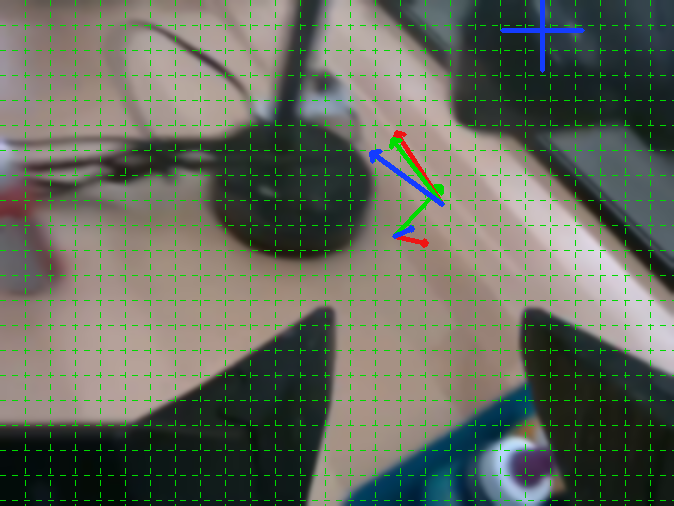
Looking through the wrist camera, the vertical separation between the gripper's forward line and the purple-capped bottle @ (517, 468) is 0.10 m down.
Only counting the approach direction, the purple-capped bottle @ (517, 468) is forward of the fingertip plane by 0.05 m.
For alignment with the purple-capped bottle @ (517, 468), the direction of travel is right.
